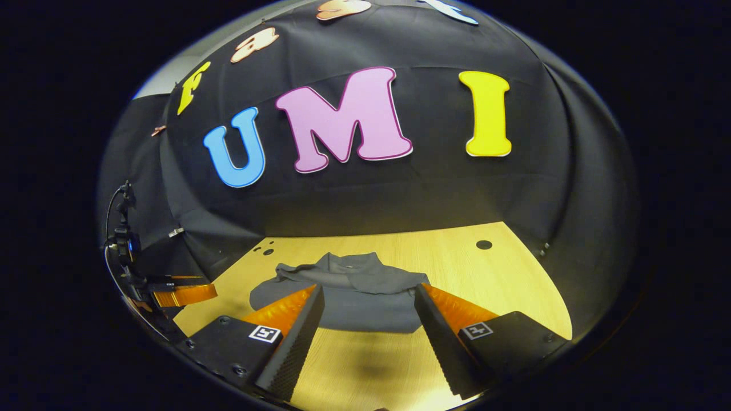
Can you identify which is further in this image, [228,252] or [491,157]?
[228,252]

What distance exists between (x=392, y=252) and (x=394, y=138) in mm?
387

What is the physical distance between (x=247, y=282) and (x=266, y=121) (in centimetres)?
59.9

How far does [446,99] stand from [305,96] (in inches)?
14.69

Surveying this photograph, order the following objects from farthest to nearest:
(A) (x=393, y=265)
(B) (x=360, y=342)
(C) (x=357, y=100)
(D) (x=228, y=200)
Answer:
(D) (x=228, y=200)
(A) (x=393, y=265)
(C) (x=357, y=100)
(B) (x=360, y=342)

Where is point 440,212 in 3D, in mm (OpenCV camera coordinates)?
(249, 6, 584)

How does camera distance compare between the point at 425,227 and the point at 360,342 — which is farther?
the point at 425,227

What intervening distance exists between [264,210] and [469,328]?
0.75m

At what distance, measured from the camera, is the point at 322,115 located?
0.42 m

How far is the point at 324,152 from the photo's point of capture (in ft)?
1.59

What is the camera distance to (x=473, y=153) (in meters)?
0.43

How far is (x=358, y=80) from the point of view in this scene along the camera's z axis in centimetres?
35.5

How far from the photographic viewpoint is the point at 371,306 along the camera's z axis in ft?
1.16

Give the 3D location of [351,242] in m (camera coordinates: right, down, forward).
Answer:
(-0.054, 0.136, 0.664)

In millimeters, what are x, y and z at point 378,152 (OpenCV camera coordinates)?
(33, -176, 471)

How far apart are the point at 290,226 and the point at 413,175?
524mm

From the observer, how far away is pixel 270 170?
0.54m

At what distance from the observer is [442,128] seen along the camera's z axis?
1.339 feet

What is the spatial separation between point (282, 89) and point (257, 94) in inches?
4.11

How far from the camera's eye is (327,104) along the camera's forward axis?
0.40 meters

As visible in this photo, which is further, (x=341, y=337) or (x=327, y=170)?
(x=327, y=170)

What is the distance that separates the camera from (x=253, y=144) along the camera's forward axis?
0.48 meters

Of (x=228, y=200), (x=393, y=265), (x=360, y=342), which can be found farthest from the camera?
(x=228, y=200)
